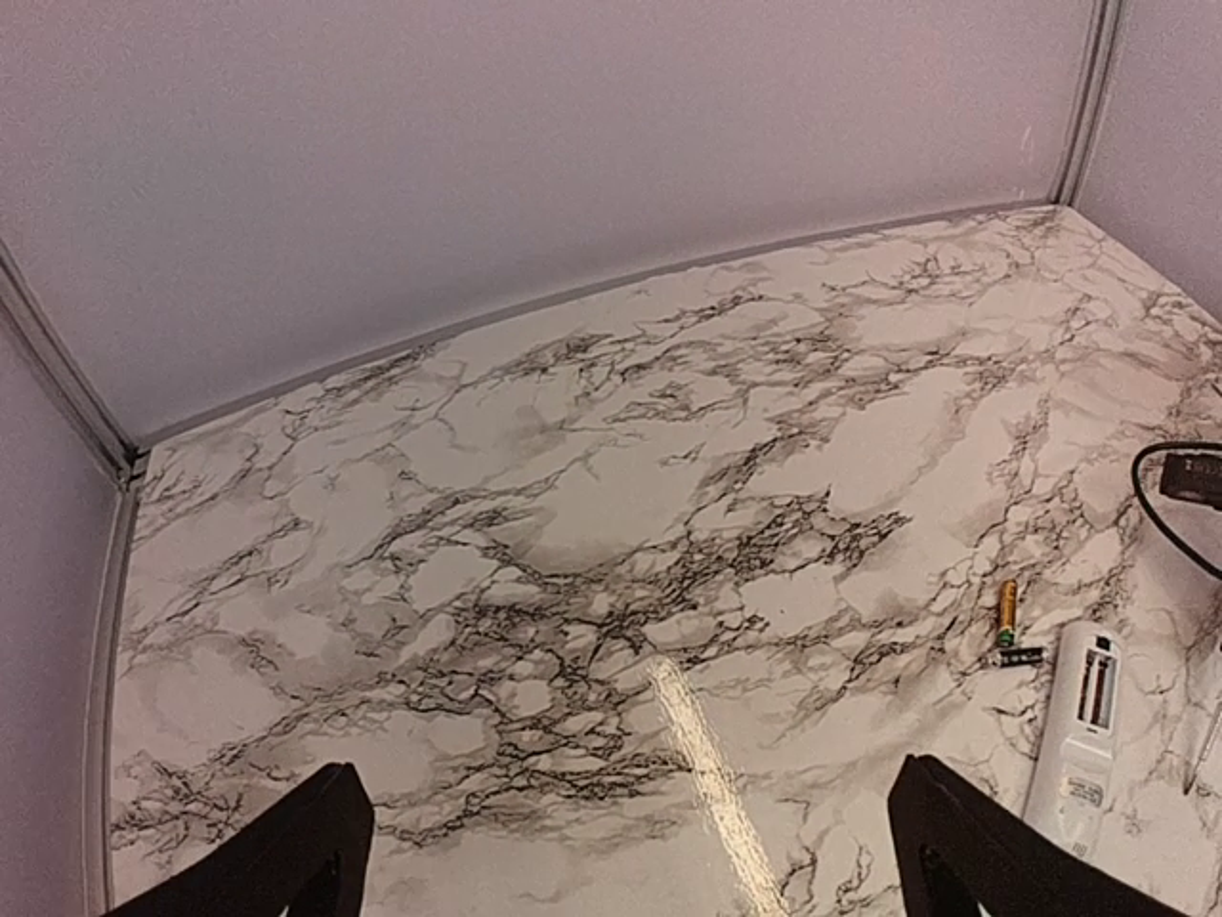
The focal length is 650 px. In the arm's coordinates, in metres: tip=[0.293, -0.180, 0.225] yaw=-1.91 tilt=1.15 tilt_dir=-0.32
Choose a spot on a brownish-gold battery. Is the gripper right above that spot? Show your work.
Brownish-gold battery: pixel (1007, 610)
Where the gripper would land: (654, 899)
Gap right in the image ≈ 0.211 m
Gap up in the image ≈ 0.133 m
Image right, in the arm's axes = (cos(yaw), sin(yaw)) = (cos(-1.91), sin(-1.91)) = (-0.333, -0.943)
Image up, in the arm's axes = (-sin(yaw), cos(yaw)) = (0.943, -0.333)
Move = gap right · image right + gap up · image up = 0.211 · (-0.333, -0.943) + 0.133 · (0.943, -0.333) = (0.055, -0.243) m
Target = tip + move = (0.293, -0.180) + (0.055, -0.243) = (0.348, -0.423) m
Distance to move = √(0.055² + (-0.243)²) = 0.249 m
Lined up (within 0.02 m)? 0.249 ≥ 0.02, so no
